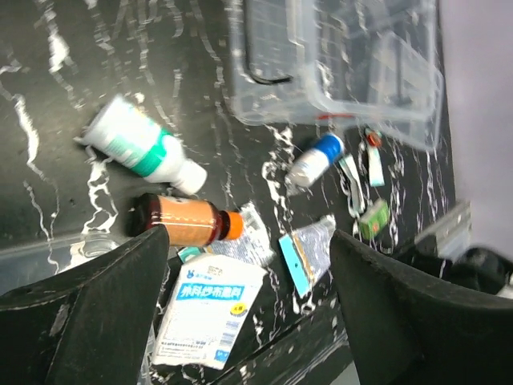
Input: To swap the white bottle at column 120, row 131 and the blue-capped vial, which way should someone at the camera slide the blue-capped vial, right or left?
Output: left
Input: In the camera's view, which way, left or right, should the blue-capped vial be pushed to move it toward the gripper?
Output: left
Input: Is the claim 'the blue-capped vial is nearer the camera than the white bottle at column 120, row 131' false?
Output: yes
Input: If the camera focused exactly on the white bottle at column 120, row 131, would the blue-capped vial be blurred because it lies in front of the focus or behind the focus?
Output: behind the focus
